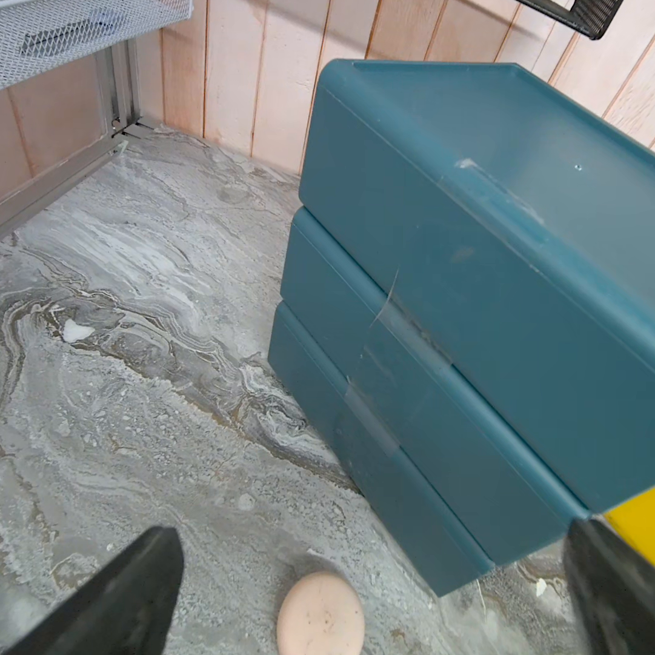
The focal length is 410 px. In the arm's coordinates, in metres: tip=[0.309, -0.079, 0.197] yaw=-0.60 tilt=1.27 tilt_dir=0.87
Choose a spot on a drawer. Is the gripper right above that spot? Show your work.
Drawer: pixel (450, 561)
Where the gripper would land: (275, 649)
Offset right in the image ~ 0.087 m
Offset up in the image ~ 0.037 m
Image right, in the arm's axes = (cos(yaw), sin(yaw)) = (cos(-0.60), sin(-0.60)) = (0.825, -0.565)
Image up, in the arm's axes = (-sin(yaw), cos(yaw)) = (0.565, 0.825)
Move = offset right * image right + offset up * image up = 0.087 * (0.825, -0.565) + 0.037 * (0.565, 0.825) = (0.093, -0.019) m
New position = tip + move = (0.309, -0.079) + (0.093, -0.019) = (0.402, -0.098) m
Length of the move = sqrt(0.093**2 + (-0.019)**2) = 0.095 m
Lined up (within 0.02 m)? 0.095 >= 0.02, so no
